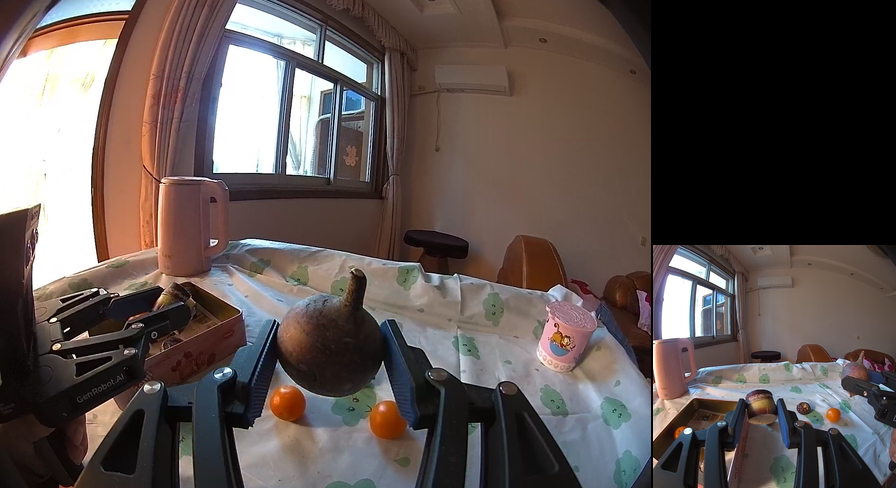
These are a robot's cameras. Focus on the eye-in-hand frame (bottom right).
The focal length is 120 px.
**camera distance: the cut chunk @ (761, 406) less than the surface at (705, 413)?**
yes

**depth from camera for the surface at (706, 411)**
24 centimetres

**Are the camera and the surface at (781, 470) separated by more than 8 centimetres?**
yes

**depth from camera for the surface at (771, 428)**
22 centimetres

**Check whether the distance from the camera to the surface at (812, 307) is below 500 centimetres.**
yes

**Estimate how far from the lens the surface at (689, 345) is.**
32 centimetres

